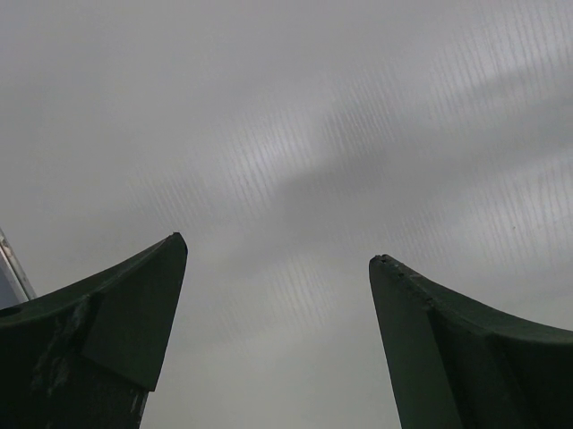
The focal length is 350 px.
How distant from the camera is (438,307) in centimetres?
8.6

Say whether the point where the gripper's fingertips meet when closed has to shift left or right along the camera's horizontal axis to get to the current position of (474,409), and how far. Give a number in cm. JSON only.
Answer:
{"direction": "right", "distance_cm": 4.3}

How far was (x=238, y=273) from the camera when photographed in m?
0.287

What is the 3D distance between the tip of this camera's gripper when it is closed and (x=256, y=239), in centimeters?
13.1

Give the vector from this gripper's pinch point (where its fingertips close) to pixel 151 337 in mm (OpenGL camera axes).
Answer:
(-40, -21, 32)

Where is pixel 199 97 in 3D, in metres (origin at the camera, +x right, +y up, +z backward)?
(-0.067, 0.090, -0.261)

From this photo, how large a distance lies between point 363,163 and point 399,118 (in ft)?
0.130

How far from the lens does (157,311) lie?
0.402 feet

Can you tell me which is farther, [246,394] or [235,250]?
[246,394]

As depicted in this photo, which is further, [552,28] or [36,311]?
[552,28]

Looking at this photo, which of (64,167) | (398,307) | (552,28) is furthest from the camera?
(64,167)

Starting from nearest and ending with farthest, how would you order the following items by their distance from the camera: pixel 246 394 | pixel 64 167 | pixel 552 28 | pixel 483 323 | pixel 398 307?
pixel 483 323, pixel 398 307, pixel 552 28, pixel 64 167, pixel 246 394

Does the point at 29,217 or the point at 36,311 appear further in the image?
the point at 29,217

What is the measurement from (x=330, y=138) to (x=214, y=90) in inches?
3.66

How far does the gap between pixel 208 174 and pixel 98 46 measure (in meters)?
0.126

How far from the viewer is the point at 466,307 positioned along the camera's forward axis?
0.281 feet

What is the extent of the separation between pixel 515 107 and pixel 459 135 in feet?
0.129

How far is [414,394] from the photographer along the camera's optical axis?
98mm

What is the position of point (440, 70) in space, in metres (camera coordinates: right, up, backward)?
(0.103, 0.102, -0.237)

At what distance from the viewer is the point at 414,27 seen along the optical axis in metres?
0.234

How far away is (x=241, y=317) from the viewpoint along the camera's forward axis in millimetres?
295

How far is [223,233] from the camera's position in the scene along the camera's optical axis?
281mm

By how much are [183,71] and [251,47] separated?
53 mm

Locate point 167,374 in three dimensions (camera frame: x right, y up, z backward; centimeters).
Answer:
(-11.0, -14.1, -31.6)

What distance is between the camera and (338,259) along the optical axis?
27.4 centimetres

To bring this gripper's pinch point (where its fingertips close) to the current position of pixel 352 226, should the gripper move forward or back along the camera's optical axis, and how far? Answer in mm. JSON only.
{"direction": "forward", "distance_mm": 118}
